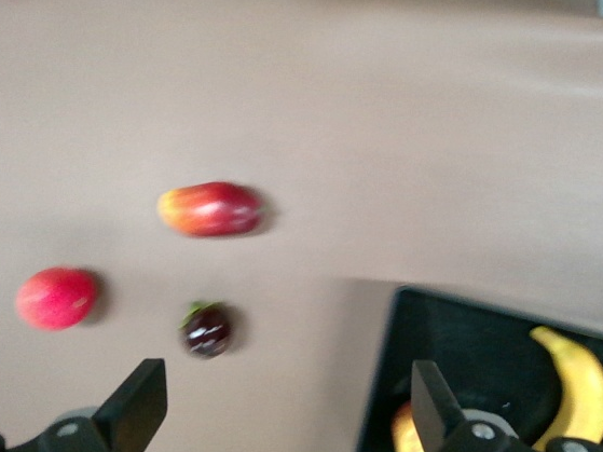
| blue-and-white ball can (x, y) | No blue-and-white ball can in this image |
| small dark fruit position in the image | (x=206, y=328) |
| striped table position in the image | Not in this picture |
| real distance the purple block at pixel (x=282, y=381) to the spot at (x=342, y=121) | Purple block not visible |
